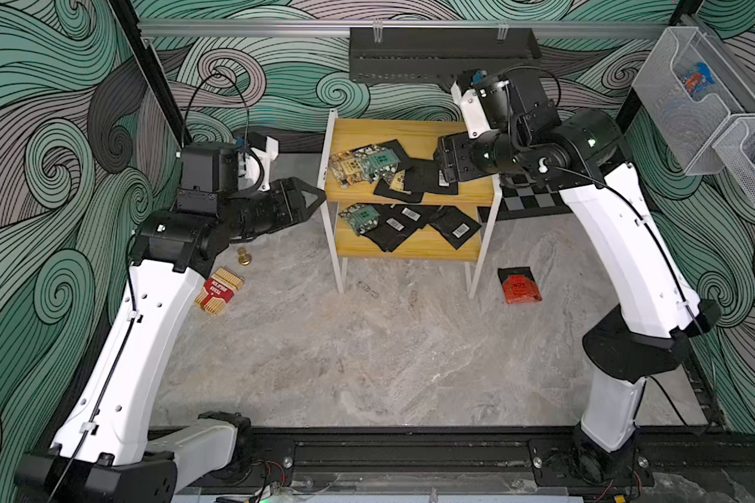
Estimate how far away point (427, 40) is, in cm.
97.5
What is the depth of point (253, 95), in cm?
113.9
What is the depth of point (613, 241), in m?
0.447
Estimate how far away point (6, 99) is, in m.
0.653
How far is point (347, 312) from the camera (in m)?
0.938
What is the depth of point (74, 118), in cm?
80.1
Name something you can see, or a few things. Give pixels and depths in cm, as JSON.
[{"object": "black tea bag", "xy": [456, 226], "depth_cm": 87.5}, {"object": "green jasmine tea bag", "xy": [362, 217], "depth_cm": 88.6}]
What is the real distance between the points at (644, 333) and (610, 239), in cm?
10.9
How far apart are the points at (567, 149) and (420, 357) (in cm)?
58.9
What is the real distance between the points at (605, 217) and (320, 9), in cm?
76.7
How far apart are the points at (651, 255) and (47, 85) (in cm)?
92.7
